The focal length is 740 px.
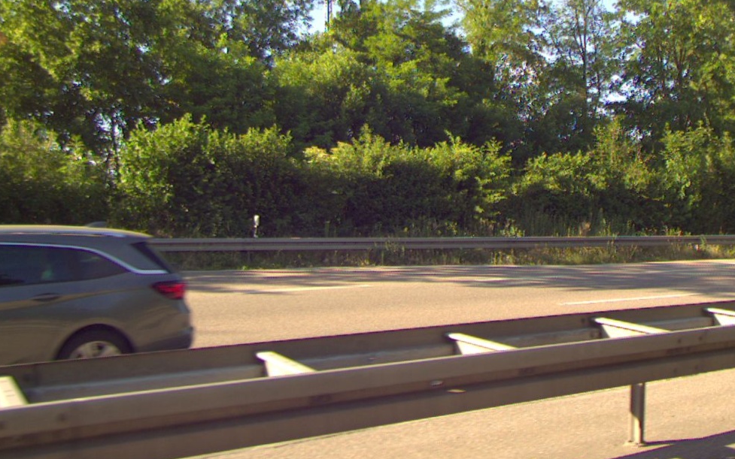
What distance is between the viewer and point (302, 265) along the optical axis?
25.6ft

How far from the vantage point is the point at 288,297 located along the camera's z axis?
7.60 meters

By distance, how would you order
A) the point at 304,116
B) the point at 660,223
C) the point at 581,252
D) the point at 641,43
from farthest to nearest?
the point at 641,43
the point at 304,116
the point at 660,223
the point at 581,252

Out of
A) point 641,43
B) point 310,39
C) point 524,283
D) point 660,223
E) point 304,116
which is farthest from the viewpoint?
point 641,43

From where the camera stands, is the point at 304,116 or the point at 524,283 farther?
the point at 304,116

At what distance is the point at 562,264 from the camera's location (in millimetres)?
19822

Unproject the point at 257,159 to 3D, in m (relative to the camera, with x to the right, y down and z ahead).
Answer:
(-3.23, -1.98, 21.65)

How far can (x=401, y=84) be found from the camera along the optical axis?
1516 inches

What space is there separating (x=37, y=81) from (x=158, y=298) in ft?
82.8

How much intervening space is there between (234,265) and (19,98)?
2472 centimetres

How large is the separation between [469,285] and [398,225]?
6.66 metres

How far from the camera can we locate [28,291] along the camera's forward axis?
6342mm

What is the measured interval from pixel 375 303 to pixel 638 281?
6975 millimetres

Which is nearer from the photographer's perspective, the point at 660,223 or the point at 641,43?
the point at 660,223

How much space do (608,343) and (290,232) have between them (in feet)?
51.5

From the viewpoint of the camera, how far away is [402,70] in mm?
39559

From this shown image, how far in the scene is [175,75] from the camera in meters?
33.9

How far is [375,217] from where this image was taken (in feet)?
73.2

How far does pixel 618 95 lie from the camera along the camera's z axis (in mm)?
54861

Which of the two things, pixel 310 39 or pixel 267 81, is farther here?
pixel 310 39

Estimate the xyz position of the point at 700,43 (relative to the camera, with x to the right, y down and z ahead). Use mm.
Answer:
(24520, -13207, 54111)

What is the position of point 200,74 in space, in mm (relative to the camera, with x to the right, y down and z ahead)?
(-7596, -6777, 33370)

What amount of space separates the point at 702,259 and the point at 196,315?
19.5 meters
